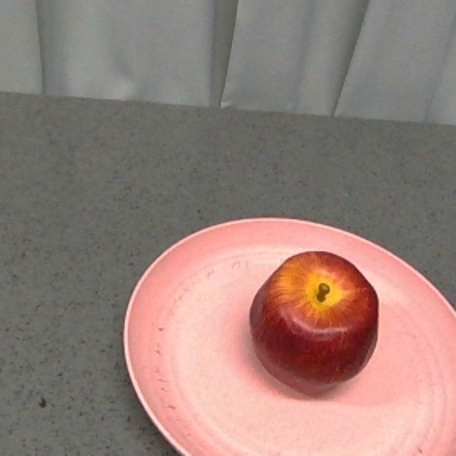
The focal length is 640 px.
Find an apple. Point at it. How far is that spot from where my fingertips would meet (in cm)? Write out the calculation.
Where the fingertips would meet: at (233, 268), depth ≈ 10.2 cm
Apple: at (314, 317), depth ≈ 36.9 cm
Ahead = object depth - fingertip depth = 36.9 - 10.2 = 26.7 cm
Right of the fingertips ≈ 7.4 cm
Down from the fingertips ≈ 7.7 cm
Distance = √(ahead² + right² + down²) = √(26.7² + 7.4² + 7.7²) = 28.8 cm
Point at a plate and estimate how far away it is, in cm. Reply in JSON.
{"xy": [364, 450], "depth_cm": 37.5}
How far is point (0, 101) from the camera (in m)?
0.705
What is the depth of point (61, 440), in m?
0.375
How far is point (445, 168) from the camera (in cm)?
64.2
